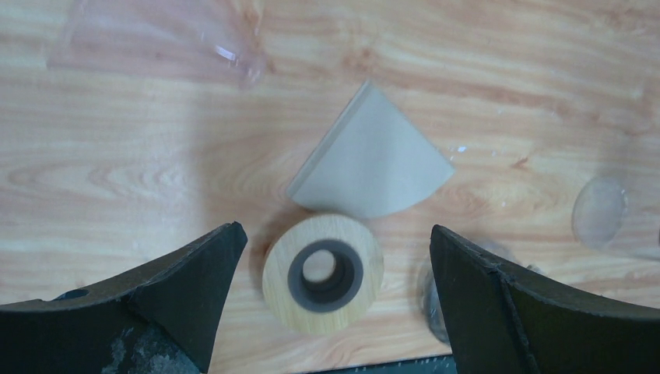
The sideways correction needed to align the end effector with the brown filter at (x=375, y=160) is 0.03 metres to the right.
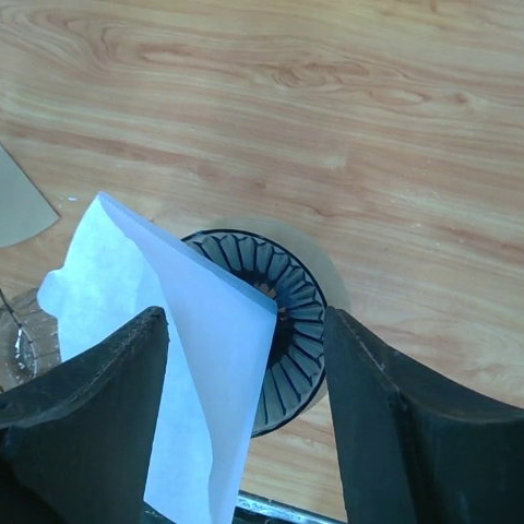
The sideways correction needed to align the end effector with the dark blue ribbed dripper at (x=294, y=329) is 0.03 metres to the right.
